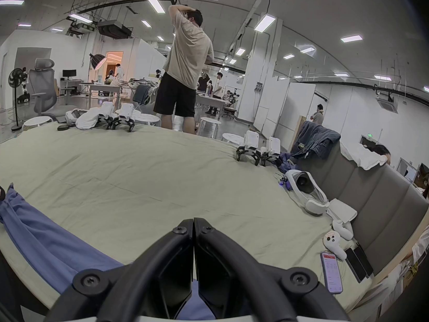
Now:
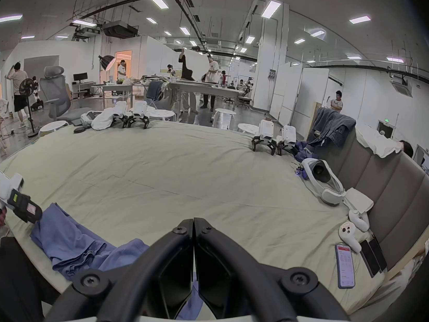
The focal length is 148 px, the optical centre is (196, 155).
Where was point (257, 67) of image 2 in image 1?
[245, 79]
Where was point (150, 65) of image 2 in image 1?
[139, 69]
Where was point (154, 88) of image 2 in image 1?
[141, 92]
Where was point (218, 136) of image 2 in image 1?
[203, 144]
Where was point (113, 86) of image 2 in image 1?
[100, 86]
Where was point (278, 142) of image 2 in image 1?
[262, 153]
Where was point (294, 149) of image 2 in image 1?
[278, 160]
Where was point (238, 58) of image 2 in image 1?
[226, 69]
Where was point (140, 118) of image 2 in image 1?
[125, 121]
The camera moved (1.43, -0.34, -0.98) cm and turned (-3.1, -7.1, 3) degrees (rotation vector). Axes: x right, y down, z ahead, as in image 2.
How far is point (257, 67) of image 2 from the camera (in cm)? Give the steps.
Match in image 1: (245, 79)
Lens distortion: too large to triangulate
Depth ≈ 490.7 cm
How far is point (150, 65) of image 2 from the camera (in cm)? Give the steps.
Match in image 1: (139, 69)
Lens distortion: too large to triangulate
Depth ≈ 597.9 cm
